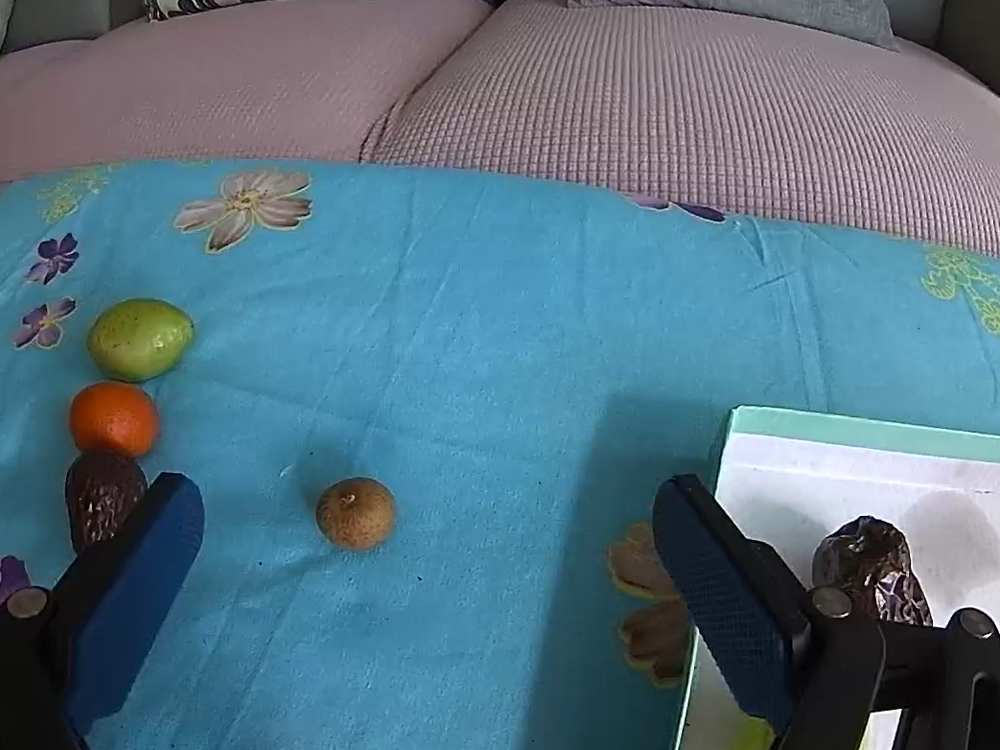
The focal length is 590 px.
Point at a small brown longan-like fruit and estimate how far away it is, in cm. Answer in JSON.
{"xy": [355, 512], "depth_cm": 17.9}
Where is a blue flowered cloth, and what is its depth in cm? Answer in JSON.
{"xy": [434, 715], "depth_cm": 14.5}
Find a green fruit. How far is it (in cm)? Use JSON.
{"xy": [136, 339], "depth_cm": 24.2}
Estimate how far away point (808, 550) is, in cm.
15.9
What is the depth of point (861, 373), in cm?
20.6
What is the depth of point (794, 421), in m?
0.17
